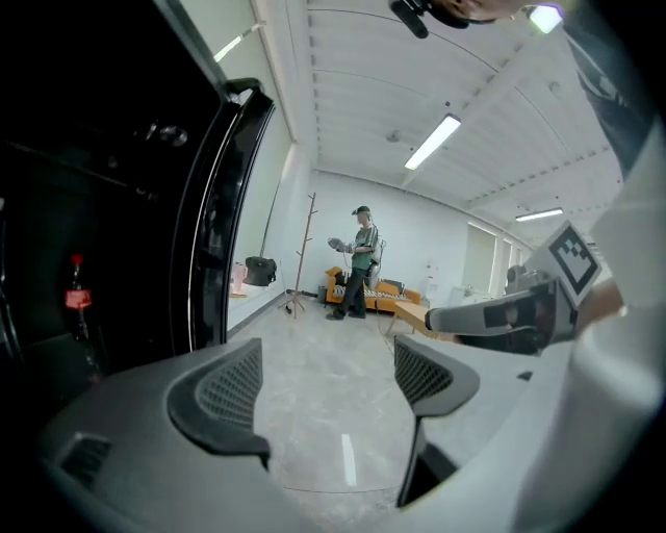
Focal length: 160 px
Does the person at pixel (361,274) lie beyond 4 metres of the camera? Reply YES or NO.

NO

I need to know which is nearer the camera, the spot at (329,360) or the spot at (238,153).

spot at (238,153)

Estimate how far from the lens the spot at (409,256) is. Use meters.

3.23

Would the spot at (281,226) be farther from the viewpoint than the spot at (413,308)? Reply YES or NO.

YES

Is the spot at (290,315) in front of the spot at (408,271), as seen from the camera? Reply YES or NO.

YES

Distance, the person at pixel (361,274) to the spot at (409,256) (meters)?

1.66

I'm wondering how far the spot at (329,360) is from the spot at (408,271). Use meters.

2.74

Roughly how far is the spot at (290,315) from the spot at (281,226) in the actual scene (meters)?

1.25

